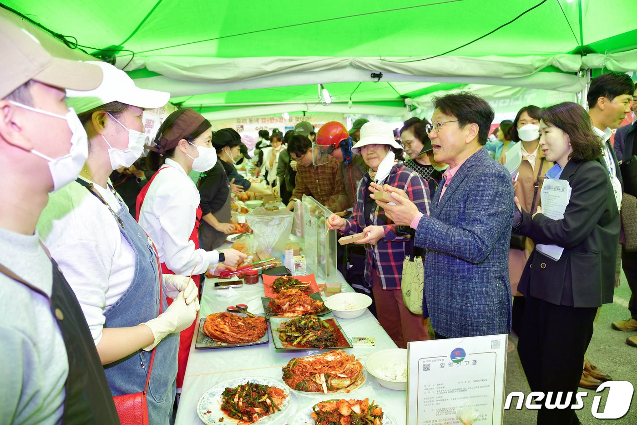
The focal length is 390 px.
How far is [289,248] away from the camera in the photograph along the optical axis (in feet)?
9.75

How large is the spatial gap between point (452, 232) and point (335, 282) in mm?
1049

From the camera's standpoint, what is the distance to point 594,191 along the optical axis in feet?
6.23

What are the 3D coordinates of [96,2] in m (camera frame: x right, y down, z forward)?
(-1.70, -1.61, 2.96)

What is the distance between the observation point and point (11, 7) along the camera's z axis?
2.69 meters

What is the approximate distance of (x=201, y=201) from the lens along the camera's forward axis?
353 centimetres

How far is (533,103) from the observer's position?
7559 millimetres

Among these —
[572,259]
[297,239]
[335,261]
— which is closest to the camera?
[572,259]

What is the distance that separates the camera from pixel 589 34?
429cm

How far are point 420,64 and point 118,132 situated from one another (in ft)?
12.4

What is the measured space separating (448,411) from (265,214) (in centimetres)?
226

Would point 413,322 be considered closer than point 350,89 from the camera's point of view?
Yes

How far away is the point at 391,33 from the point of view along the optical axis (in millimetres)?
4242

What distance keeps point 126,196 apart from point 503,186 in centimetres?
393

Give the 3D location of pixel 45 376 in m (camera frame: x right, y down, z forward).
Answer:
(-0.44, 0.27, 0.63)

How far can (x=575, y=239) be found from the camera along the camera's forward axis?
1890 millimetres

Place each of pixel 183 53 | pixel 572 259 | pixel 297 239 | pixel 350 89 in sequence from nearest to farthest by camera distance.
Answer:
pixel 572 259 < pixel 297 239 < pixel 183 53 < pixel 350 89

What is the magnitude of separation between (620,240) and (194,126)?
3.21 metres

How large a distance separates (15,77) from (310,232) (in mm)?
2415

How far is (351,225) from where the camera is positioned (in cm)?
291

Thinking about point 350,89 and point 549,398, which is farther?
point 350,89

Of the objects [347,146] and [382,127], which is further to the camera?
[347,146]

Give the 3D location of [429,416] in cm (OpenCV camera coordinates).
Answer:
(32, 59, 113)
